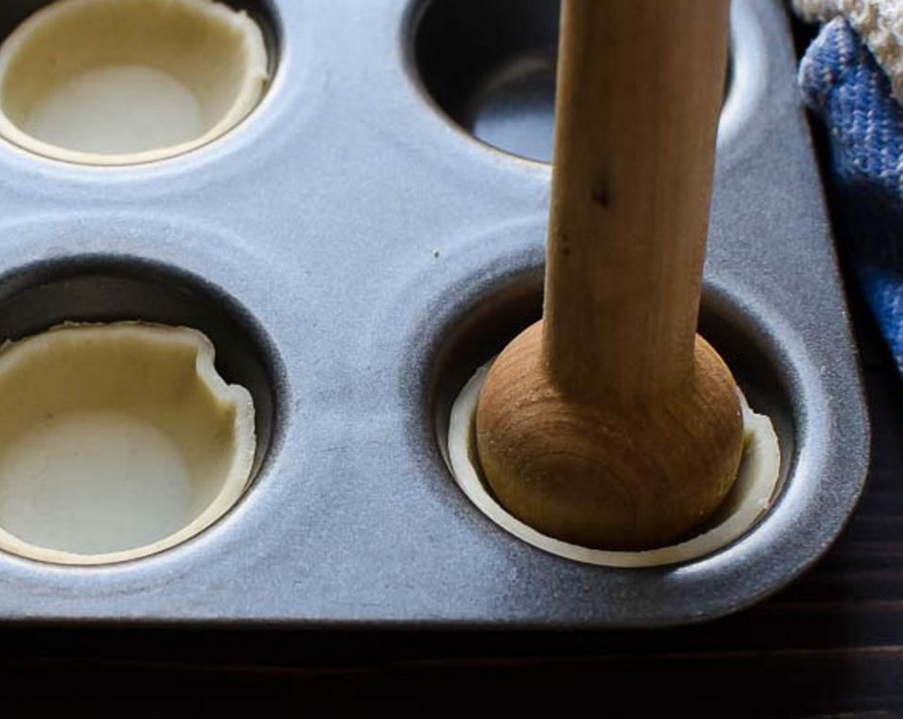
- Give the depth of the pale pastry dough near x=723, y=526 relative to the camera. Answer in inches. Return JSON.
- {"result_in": 12.1}
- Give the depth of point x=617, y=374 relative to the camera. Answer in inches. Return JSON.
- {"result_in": 11.5}
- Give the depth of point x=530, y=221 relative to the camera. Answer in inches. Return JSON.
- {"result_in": 13.2}
